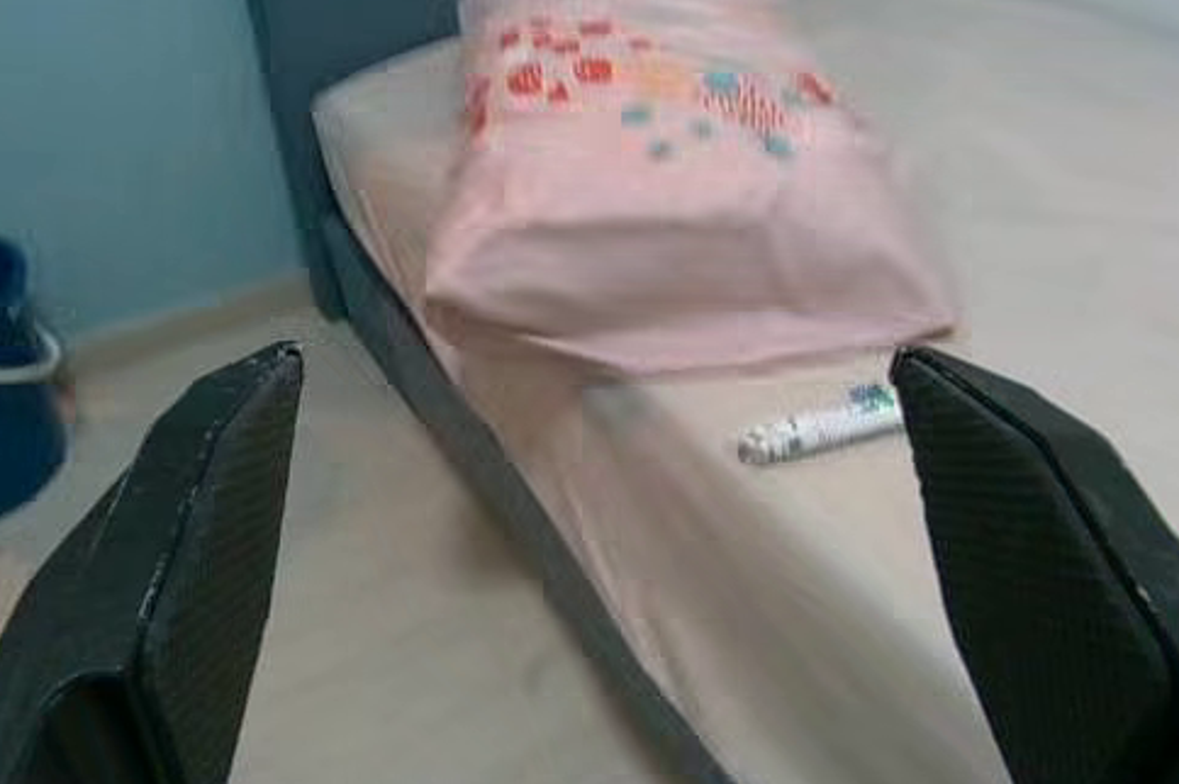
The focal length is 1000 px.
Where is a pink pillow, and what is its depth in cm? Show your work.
Position in the image: (668, 205)
Opposite edges: (466, 144), (898, 187)
Size in pixels = sqrt((898 - 466)^2 + (187 - 144)^2) = 434 px
Actual size: about 32.9 cm
Distance from the camera = focal length * actual size / size in pixels = 1000 * 32.9 / 434 = 75.8 cm
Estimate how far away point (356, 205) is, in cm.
118.0
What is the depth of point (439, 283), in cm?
69.5
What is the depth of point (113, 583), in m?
0.072
